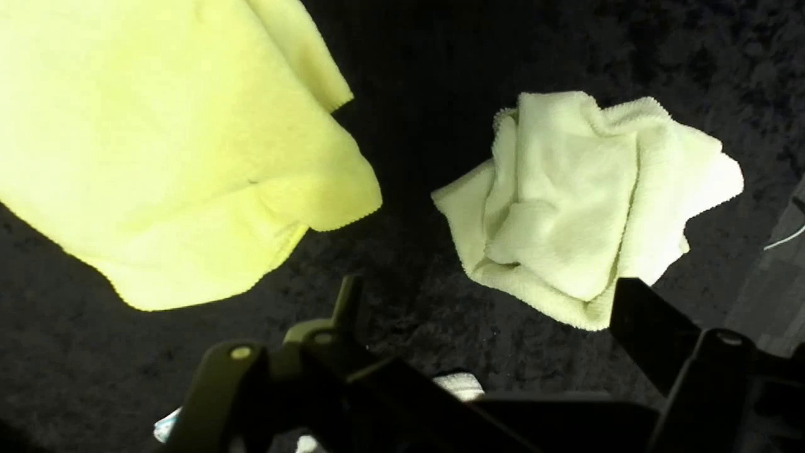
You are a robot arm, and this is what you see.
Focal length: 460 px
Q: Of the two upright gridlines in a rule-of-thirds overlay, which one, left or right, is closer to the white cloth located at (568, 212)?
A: right
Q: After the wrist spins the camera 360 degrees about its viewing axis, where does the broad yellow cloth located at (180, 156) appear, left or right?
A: left
